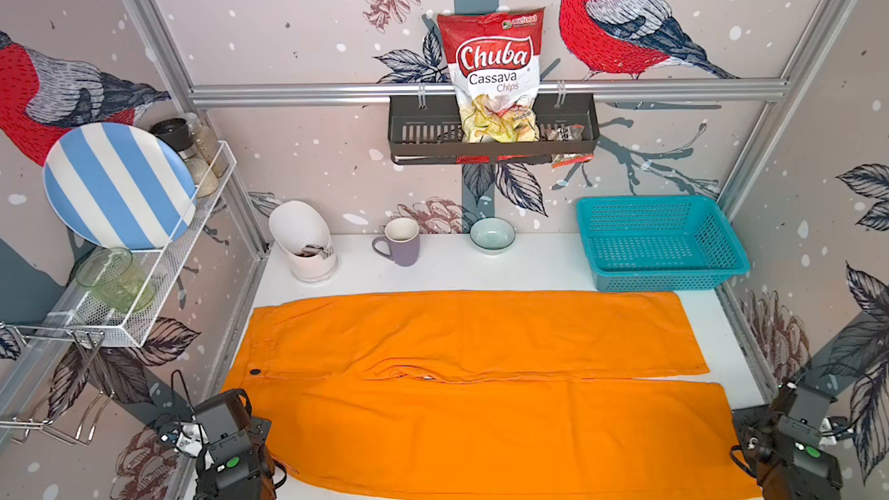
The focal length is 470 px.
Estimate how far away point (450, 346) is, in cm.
103.2
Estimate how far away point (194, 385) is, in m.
1.002
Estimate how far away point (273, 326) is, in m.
1.054
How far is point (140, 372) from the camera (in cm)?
84.2
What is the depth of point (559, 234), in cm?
126.4
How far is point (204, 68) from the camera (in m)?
0.952
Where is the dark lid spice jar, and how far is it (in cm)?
(176, 131), 80.5 cm
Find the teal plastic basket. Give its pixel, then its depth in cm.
(650, 242), 123.6 cm
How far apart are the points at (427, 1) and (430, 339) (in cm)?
66.1
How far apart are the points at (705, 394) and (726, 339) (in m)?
0.158
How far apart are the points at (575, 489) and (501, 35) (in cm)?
79.9
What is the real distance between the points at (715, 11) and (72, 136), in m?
1.085
